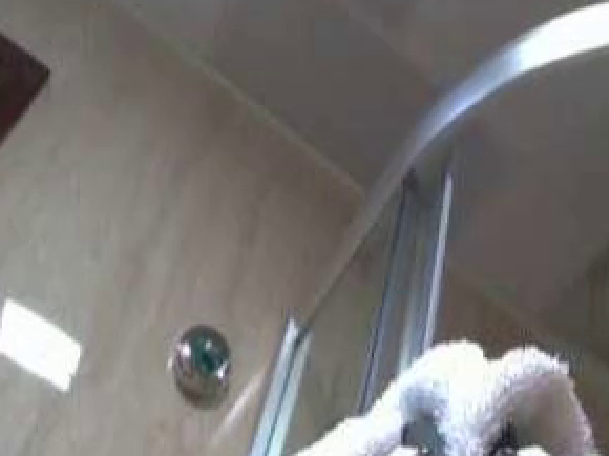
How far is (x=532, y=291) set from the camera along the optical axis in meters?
1.452

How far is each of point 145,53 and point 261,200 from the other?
307mm

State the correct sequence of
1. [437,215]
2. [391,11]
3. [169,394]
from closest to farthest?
1. [437,215]
2. [169,394]
3. [391,11]

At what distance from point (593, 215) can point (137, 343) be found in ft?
2.857

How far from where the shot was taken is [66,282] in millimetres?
1104

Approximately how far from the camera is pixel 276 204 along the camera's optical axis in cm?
137.3

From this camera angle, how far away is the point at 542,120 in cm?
123.2

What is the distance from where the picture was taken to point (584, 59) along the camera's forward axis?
77.8 centimetres

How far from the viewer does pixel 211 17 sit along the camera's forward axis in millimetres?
1370

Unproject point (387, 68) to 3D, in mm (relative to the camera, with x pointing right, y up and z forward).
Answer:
(162, 230, 1304)

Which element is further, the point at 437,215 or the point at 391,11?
the point at 391,11

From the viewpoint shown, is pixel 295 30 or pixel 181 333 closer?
pixel 181 333

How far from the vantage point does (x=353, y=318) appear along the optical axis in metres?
1.165

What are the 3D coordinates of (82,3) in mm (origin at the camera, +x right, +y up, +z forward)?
(-409, 319, 1372)

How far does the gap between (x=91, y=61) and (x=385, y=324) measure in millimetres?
778

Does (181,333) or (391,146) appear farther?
(391,146)

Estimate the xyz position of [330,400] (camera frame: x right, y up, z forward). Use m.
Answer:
(0.048, -0.217, 1.157)

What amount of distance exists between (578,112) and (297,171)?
57.4 centimetres

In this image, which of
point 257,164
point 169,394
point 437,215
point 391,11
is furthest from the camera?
point 257,164

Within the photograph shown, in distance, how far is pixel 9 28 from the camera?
1.273 metres

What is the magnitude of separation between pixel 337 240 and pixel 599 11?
74.2 centimetres

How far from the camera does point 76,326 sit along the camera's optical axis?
1.079 metres

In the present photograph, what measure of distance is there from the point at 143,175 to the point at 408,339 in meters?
0.661
